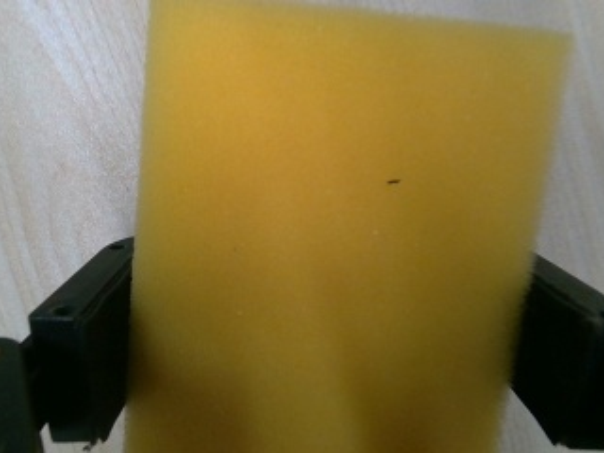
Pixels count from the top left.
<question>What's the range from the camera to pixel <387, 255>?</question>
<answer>72 mm</answer>
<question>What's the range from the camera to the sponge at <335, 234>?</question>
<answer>70 mm</answer>
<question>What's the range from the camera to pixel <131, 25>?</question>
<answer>95 mm</answer>
